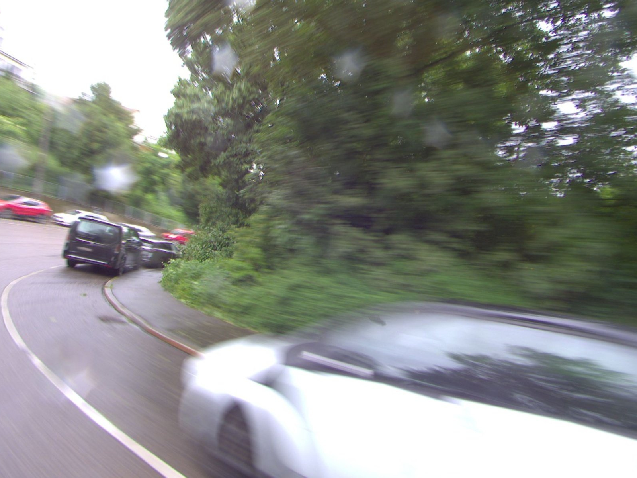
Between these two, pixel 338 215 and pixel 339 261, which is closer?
pixel 339 261

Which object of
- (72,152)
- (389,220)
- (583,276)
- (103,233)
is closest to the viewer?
(583,276)

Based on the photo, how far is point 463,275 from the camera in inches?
251

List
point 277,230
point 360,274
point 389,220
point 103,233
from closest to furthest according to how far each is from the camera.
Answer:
point 360,274 → point 389,220 → point 277,230 → point 103,233

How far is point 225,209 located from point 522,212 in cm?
1291

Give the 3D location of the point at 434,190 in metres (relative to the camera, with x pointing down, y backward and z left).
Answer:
(-0.76, -6.56, -1.91)

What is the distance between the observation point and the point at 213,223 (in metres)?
18.1

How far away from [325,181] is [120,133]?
37.8 metres

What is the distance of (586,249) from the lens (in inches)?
244

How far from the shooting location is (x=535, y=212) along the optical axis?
671 centimetres

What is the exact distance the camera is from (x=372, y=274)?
22.4 feet

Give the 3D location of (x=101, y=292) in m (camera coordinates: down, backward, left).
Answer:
(1.39, -10.26, 5.82)

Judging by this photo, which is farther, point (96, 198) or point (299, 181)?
point (96, 198)

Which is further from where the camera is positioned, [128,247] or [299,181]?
[128,247]

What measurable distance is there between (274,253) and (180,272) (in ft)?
10.5

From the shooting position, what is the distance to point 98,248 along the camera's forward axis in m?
13.6

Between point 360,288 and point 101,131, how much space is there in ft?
126

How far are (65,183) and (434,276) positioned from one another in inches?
1586

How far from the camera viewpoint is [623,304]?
6.89 m

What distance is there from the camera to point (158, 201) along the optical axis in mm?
48733

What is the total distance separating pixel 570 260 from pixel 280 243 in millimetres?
5394

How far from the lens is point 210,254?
15.4m

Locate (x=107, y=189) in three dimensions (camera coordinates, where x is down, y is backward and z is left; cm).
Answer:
(-442, -3615, 1983)
